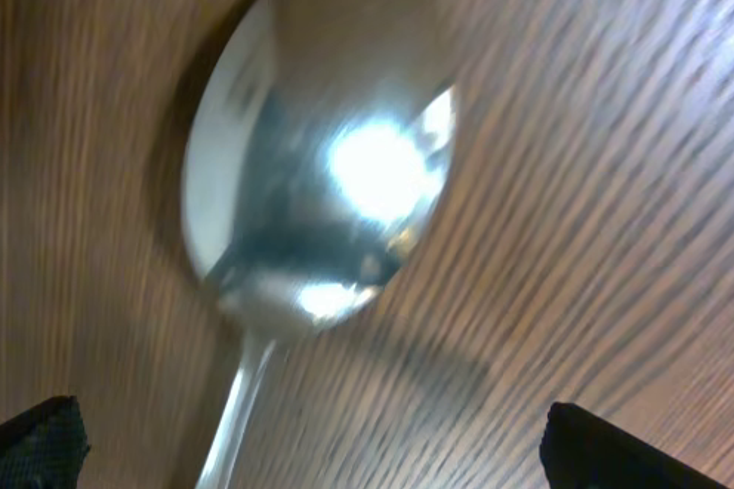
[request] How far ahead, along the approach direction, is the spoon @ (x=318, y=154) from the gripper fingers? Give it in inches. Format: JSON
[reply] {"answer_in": 0.5}
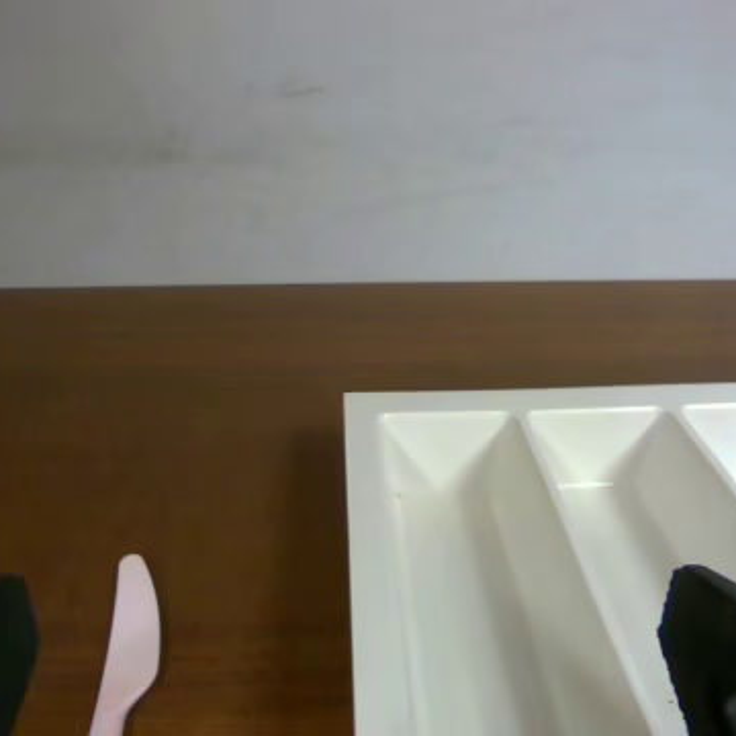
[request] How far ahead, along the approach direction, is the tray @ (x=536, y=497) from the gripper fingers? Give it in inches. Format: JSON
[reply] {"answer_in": 7.3}
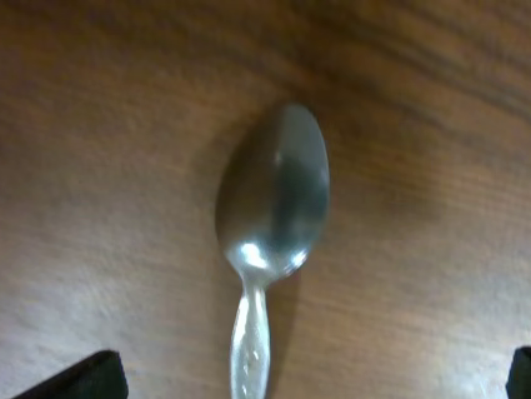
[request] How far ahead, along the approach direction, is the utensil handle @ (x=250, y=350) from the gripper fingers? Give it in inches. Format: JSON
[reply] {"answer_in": 0.8}
